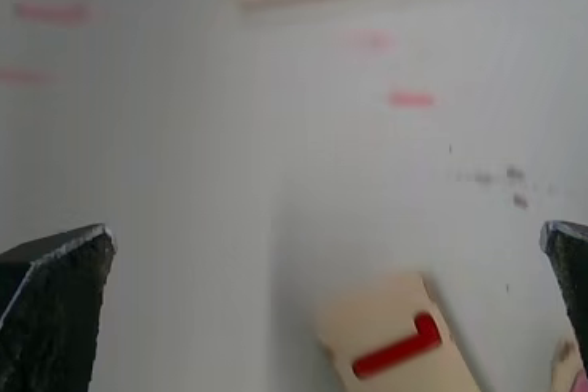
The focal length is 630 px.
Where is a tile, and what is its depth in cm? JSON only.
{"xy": [386, 335], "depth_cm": 14.0}
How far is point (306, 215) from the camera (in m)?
0.152
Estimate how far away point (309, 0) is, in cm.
17.2
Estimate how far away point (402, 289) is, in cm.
14.5
